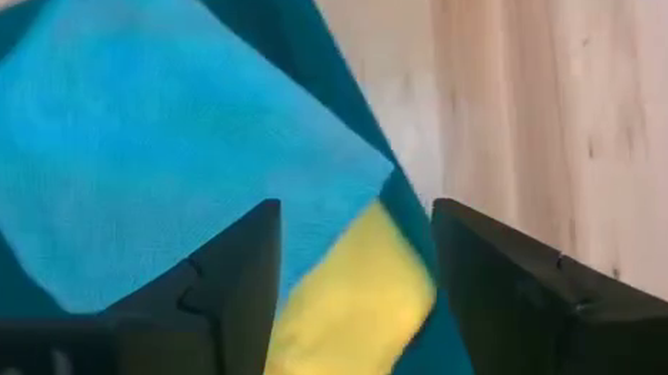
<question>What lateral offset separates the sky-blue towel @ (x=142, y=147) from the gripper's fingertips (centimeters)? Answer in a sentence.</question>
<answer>The side offset from the fingertips to the sky-blue towel @ (x=142, y=147) works out to 8.4 centimeters left.</answer>
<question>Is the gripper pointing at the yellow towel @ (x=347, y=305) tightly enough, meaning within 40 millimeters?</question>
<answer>no</answer>
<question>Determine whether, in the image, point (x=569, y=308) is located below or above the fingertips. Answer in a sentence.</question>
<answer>In the image, point (x=569, y=308) is below the fingertips.</answer>
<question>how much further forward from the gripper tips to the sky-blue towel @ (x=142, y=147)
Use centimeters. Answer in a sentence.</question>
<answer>Projected onto the approach axis, the distance from the fingertips to the sky-blue towel @ (x=142, y=147) comes to 8.9 centimeters.</answer>
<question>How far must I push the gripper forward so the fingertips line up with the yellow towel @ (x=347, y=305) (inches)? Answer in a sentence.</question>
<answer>Looking down the gripper's axis, the fingertips are behind the yellow towel @ (x=347, y=305) by 2.6 inches.</answer>
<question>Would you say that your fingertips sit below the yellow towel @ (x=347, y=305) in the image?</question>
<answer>No.</answer>
